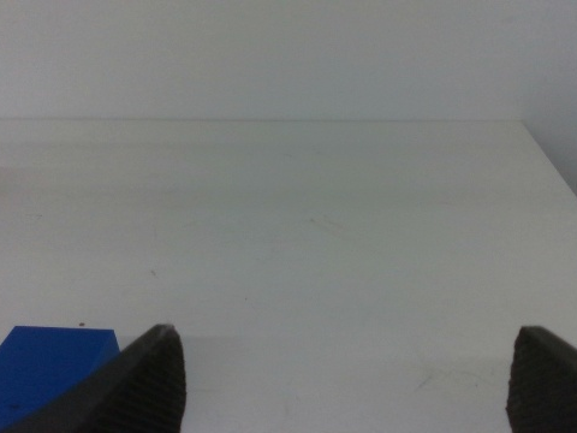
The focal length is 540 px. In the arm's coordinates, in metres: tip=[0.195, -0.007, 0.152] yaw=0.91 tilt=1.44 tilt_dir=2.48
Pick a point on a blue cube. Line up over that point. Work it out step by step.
Blue cube: at (35, 379)
Where the gripper would land: below the picture
Gap right in the picture ≈ -0.132 m
Gap up in the picture ≈ 0.087 m
Picture right, in the arm's axes = (cos(yaw), sin(yaw)) = (cos(0.91), sin(0.91)) = (0.614, 0.790)
Picture up, in the arm's axes = (-sin(yaw), cos(yaw)) = (-0.790, 0.614)
Move = gap right × picture right + gap up × picture up = -0.132 × (0.614, 0.790) + 0.087 × (-0.790, 0.614) = (-0.150, -0.051) m
New position = tip + move = (0.195, -0.007) + (-0.150, -0.051) = (0.045, -0.058) m
Length of the move = √((-0.150)² + (-0.051)²) = 0.158 m
Lined up already (within 0.02 m)? 0.158 ≥ 0.02, so no
